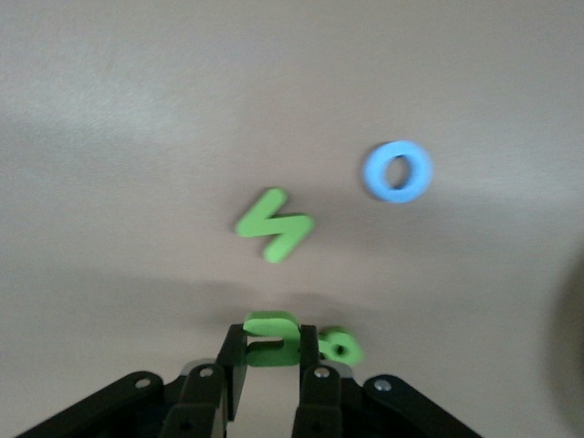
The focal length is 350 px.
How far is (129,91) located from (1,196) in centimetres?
8.6

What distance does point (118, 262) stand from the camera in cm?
19.0

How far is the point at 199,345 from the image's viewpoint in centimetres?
20.1

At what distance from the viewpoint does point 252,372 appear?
0.676 feet

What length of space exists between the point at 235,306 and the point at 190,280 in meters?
0.029

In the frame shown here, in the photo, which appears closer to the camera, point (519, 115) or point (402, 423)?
point (402, 423)

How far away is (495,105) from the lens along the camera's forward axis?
192mm

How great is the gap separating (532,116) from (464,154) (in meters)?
0.043

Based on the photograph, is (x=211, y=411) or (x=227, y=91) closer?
(x=211, y=411)

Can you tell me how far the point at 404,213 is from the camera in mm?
198

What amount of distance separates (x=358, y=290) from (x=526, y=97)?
14.2 centimetres

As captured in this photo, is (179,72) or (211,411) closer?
(211,411)

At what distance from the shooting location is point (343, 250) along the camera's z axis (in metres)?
0.199

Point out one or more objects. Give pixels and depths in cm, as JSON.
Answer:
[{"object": "green letter", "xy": [290, 338], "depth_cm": 15.4}]

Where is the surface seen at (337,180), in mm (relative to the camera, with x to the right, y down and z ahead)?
(23, -23, 192)

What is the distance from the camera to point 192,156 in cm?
18.5

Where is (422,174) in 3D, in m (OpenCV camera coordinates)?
(0.067, -0.025, 0.186)

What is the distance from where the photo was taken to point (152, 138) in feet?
0.596
